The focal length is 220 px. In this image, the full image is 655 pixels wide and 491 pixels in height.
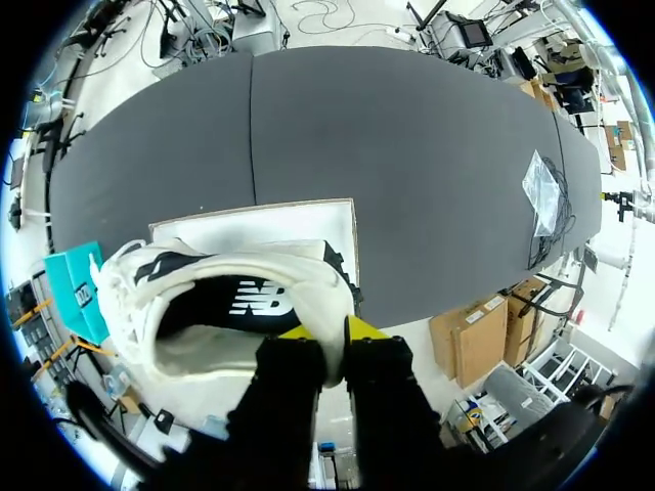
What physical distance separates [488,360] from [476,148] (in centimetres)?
162.6

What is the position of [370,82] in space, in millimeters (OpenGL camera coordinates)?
(86, 351, -378)

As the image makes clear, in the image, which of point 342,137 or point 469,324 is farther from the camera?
point 469,324

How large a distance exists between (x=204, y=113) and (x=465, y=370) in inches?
75.74

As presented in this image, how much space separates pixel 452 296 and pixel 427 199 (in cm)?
27.4

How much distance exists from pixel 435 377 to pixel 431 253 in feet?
6.331

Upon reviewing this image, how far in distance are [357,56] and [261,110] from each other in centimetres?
25.9

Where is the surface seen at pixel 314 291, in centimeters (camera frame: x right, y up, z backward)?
(-0.9, -2.5, -10.6)

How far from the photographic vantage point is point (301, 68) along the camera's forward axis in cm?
35.7

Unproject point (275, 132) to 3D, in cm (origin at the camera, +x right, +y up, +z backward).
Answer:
(-11.2, 21.7, -38.4)

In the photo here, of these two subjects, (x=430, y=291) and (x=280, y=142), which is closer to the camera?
(x=280, y=142)

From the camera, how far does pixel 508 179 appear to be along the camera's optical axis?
1.510 feet

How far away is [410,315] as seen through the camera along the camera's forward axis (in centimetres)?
50.0

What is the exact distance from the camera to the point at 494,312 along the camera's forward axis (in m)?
1.063

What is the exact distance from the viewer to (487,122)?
42.0 centimetres

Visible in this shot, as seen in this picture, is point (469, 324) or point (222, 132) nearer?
point (222, 132)

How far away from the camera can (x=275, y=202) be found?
411 millimetres

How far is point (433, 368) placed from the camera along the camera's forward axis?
5.233ft

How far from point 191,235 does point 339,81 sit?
42.5 cm

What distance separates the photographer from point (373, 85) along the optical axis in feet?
1.248

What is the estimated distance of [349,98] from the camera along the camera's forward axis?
384 millimetres

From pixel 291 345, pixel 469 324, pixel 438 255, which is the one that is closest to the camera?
pixel 291 345

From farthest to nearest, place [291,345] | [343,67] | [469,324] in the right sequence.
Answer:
1. [469,324]
2. [343,67]
3. [291,345]
